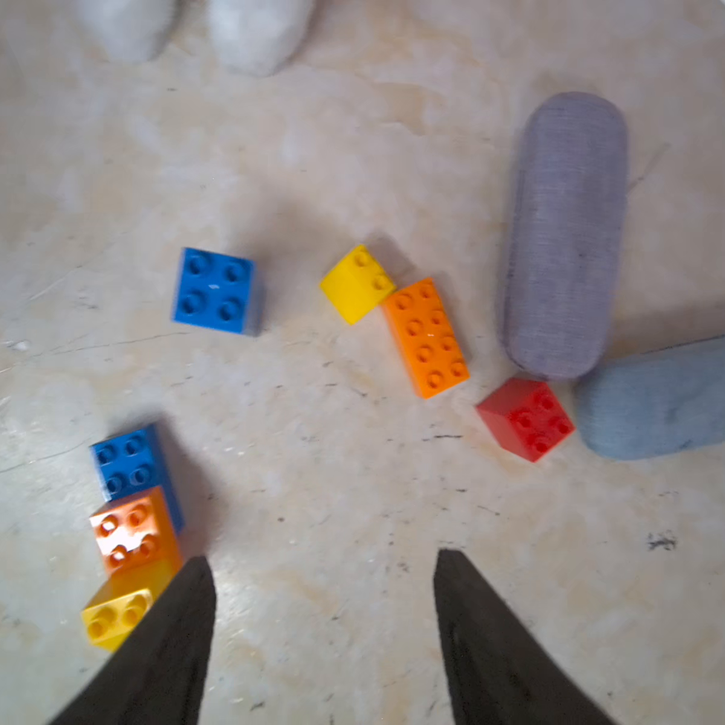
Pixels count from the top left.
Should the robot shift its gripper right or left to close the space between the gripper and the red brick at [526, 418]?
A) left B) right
B) right

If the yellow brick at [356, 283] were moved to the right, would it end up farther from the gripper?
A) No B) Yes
B) Yes

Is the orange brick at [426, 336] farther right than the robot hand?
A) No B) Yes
B) Yes

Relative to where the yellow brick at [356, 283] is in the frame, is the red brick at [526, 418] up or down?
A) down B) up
A) down

